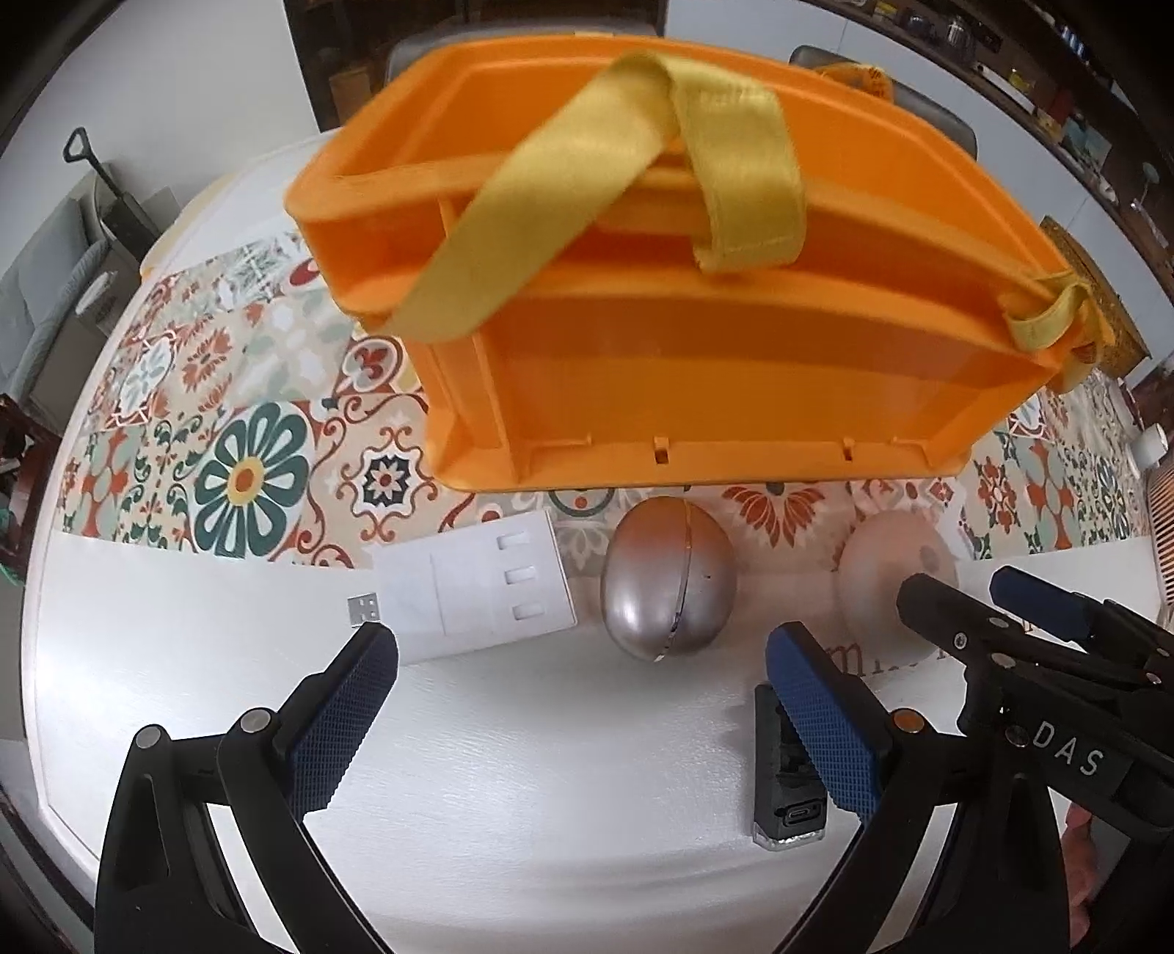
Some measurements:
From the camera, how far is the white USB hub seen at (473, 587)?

0.166 meters

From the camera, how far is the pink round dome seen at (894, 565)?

0.155 meters

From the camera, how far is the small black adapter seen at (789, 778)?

0.135 meters

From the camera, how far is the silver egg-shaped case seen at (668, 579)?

0.156 meters

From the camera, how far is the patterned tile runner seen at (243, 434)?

0.210 meters

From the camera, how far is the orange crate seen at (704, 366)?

0.140 meters

